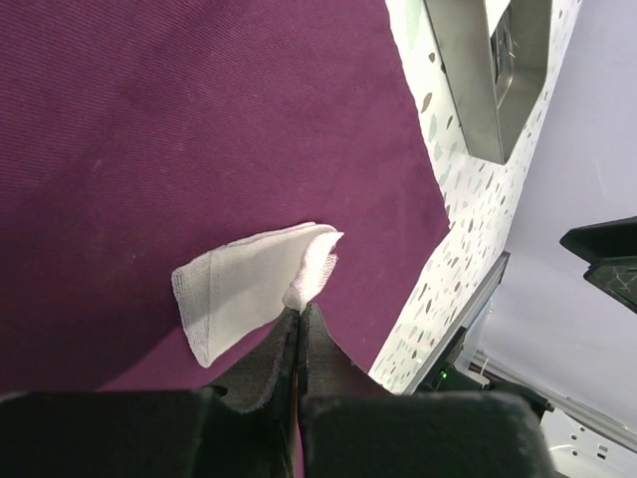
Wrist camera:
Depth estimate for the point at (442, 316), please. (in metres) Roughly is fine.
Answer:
0.50 metres.
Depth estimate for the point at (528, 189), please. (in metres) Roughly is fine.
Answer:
0.65 metres.
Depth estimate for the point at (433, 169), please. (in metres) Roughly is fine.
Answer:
0.27 metres.
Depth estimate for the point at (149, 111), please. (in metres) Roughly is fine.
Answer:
0.10 metres.
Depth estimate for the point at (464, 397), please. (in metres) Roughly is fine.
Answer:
0.03 metres.
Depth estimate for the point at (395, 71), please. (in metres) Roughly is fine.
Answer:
0.18 metres.
